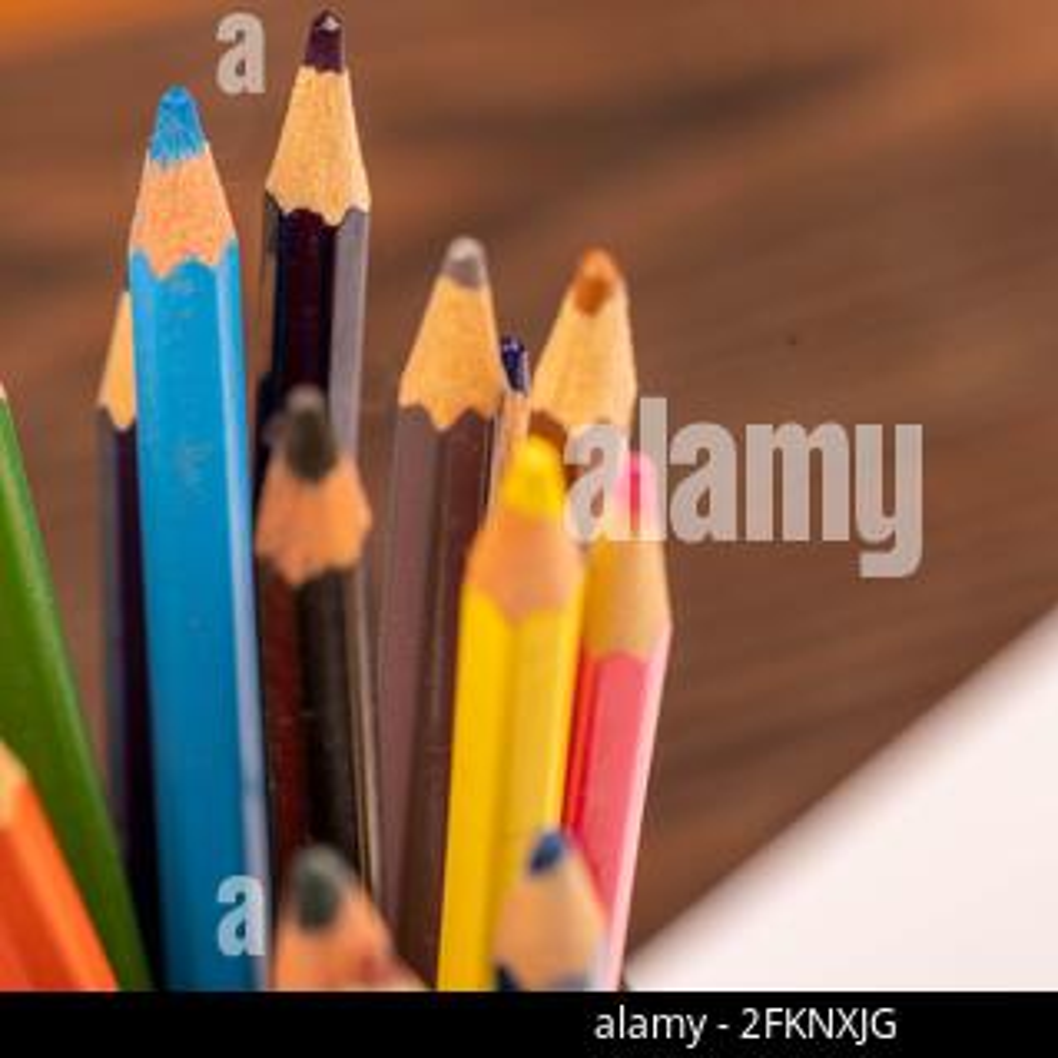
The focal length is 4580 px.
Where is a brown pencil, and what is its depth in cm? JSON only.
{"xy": [432, 585], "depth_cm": 32.0}
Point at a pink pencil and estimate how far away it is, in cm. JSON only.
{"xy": [618, 701], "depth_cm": 30.9}
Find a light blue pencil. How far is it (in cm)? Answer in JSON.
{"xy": [197, 562], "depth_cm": 31.4}
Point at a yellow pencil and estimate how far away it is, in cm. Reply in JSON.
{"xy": [505, 704], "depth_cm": 29.7}
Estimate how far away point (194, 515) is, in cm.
31.4
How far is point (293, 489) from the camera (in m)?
0.289
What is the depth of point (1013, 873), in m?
0.465
